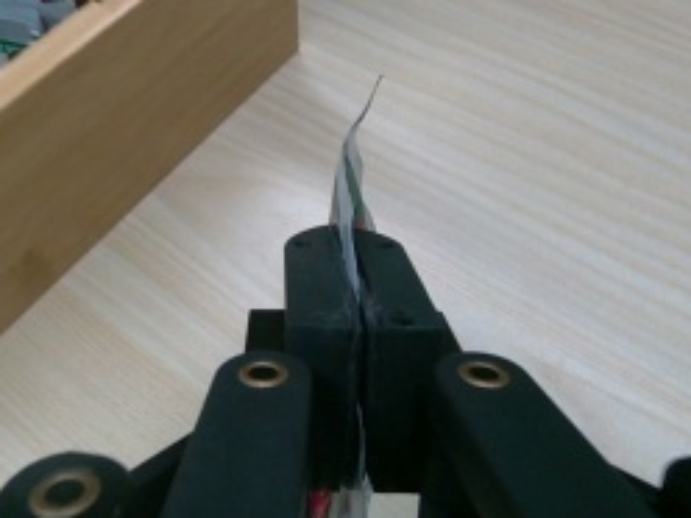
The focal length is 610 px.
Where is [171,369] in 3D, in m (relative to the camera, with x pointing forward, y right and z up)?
(0.189, -0.056, -0.035)

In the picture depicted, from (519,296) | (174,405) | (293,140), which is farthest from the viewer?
(293,140)

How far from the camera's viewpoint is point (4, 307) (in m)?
0.185

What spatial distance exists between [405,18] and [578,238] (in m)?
0.126

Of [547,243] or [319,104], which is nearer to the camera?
[547,243]

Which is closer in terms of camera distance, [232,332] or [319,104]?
[232,332]

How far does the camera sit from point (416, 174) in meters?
0.231

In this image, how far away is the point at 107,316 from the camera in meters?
0.197

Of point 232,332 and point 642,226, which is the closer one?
point 232,332

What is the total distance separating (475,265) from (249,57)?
116 millimetres

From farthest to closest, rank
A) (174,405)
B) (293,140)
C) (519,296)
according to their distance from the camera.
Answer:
(293,140) > (519,296) > (174,405)

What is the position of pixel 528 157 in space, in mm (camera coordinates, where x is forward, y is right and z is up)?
(237, 69, 39)

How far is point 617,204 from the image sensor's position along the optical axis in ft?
0.747

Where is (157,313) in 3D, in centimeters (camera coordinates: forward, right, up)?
(19.8, -6.3, -1.8)

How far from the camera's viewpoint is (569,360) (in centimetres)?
19.8

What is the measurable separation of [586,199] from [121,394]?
0.574 feet

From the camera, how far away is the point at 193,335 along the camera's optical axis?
19.5 centimetres

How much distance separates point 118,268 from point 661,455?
0.179 meters

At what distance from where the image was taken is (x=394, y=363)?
3.09 inches

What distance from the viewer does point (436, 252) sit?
215 mm

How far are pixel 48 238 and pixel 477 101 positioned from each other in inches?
6.74

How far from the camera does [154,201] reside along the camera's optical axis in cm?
21.9

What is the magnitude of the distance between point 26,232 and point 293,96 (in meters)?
0.120
